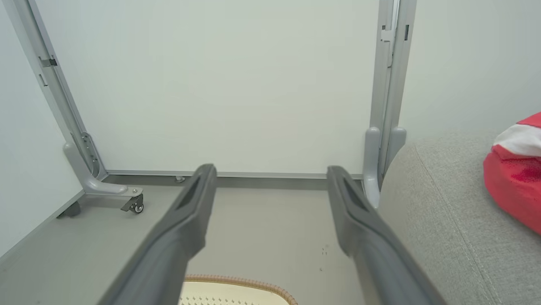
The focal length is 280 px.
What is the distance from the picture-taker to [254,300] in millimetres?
495

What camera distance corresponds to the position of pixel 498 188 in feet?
1.014

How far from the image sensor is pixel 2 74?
0.668 metres

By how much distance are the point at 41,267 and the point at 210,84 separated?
0.713 metres

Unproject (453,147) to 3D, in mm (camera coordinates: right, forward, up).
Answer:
(292, 451, 7)

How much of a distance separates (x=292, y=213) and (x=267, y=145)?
0.223m

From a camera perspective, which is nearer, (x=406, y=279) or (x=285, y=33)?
(x=406, y=279)

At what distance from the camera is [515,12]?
2.026 feet

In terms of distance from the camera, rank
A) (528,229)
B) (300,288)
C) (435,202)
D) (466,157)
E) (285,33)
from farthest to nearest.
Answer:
(285,33)
(300,288)
(466,157)
(435,202)
(528,229)

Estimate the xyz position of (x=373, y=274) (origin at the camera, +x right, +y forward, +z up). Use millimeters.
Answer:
(25, 69, -30)

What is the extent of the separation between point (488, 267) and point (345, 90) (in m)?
0.565

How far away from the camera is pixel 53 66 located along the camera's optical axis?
85.3 centimetres

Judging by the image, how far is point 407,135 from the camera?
0.795 meters

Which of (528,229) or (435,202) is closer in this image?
(528,229)

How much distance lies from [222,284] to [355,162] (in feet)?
1.789

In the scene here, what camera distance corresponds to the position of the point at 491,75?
0.688 m

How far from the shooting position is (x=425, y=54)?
0.692 meters

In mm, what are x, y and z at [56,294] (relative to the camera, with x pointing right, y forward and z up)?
(-544, 675, -362)

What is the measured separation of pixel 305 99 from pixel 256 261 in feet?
1.503

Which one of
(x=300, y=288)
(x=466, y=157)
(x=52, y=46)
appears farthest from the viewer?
(x=52, y=46)

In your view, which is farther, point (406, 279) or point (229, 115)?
point (229, 115)

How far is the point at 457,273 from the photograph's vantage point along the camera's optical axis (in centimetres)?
29.6

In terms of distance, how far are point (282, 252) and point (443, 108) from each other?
1.873 ft
